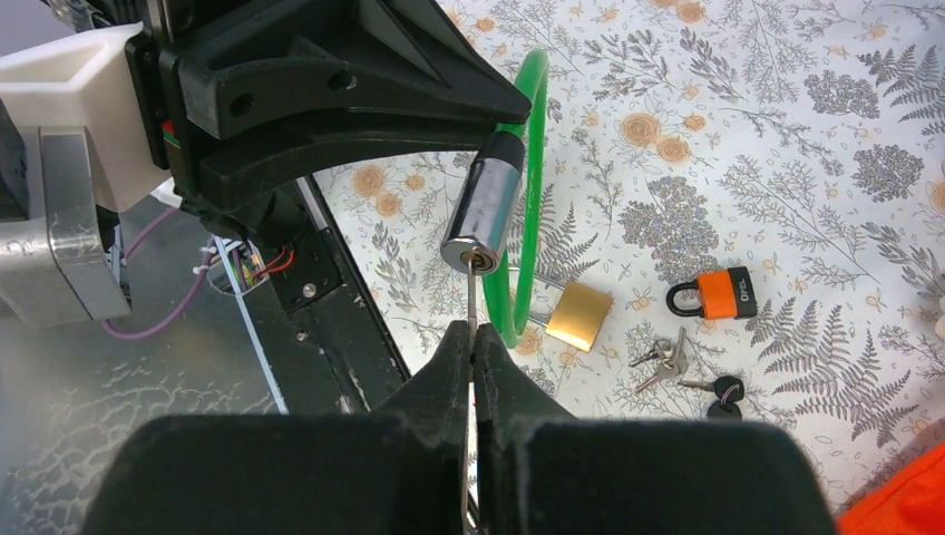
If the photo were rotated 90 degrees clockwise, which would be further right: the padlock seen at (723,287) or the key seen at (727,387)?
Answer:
the padlock
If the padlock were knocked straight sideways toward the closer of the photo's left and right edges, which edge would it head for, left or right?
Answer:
right
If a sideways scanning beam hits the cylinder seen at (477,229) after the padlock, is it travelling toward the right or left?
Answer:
left
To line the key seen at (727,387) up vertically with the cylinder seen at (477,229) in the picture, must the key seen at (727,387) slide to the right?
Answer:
no
